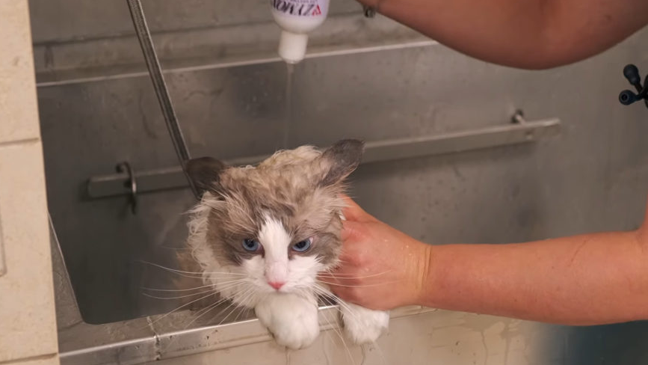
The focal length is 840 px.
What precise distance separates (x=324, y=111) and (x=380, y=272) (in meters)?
0.85

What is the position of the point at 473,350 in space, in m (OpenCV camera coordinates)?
(0.20, 0.23, 1.13)

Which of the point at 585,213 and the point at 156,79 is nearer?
the point at 156,79

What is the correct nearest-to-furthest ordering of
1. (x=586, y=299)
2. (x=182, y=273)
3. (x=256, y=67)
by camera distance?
(x=586, y=299) < (x=182, y=273) < (x=256, y=67)

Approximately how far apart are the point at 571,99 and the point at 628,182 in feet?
0.86

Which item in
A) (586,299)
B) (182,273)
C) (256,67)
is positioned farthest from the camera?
(256,67)

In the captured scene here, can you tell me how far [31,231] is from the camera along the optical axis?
29.9 inches

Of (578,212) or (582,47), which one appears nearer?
(582,47)

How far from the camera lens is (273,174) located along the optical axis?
104 cm

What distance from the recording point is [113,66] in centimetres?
170

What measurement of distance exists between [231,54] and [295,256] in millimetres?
861

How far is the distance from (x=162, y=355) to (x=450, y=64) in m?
1.08

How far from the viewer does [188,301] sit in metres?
1.22

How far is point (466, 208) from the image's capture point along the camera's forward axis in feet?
6.39

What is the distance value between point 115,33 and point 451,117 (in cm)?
76

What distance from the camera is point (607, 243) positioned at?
940 millimetres

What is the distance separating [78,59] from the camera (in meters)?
1.69

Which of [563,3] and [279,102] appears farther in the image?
[279,102]

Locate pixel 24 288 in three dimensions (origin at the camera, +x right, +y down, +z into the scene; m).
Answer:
(-0.28, 0.10, 0.78)

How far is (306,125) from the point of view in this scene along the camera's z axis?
71.7 inches

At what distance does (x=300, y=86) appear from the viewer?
1.78m

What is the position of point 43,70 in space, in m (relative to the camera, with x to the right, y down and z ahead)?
(-0.55, -0.22, 1.65)

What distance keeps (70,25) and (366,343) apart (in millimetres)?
975
